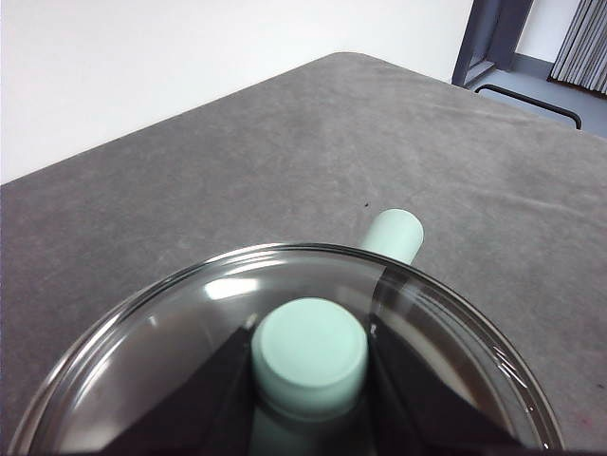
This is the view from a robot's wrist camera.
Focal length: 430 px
<question>How much more distant than point (26,298) is point (166,61), in centimeters? Roughly is fine. Spell it out.</question>
<answer>Nineteen centimetres</answer>
<question>in the picture how much farther away point (73,88) is than point (496,414)
(Unit: centimeters) Roughly is fine. Spell it out.</question>
<answer>Thirty-one centimetres</answer>
<question>Is point (511,439) more remote from the camera than point (213,267)? True or false?</question>
<answer>False</answer>
<question>How far off is point (410,362) from whoever took this picture, in centimeters? Roughly is fine. Spell it out.</question>
<answer>Nine centimetres</answer>
<question>If you stretched a string from point (410,362) straight to point (73,88), how long would it be, in centimeters? Roughly is fine. Spell it out.</question>
<answer>Forty-eight centimetres</answer>
